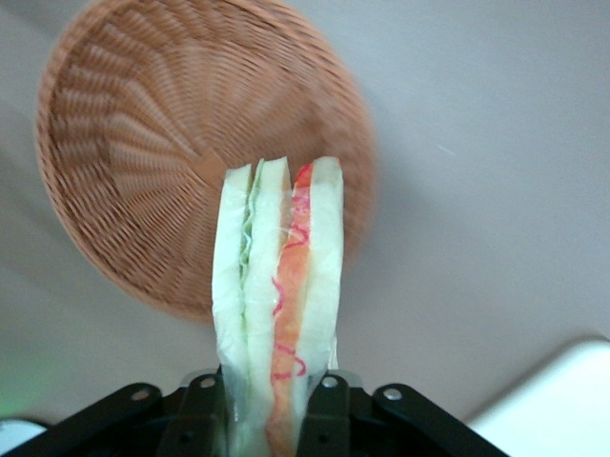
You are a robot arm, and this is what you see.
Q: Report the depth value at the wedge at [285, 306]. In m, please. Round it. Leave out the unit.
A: 0.12
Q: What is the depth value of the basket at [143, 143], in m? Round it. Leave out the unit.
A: 0.35
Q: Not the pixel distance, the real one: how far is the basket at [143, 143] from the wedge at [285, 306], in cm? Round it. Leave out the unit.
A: 29
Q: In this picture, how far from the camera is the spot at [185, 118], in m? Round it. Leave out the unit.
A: 0.33
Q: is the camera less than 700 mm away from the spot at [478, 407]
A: Yep
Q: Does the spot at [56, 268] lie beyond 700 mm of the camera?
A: Nope
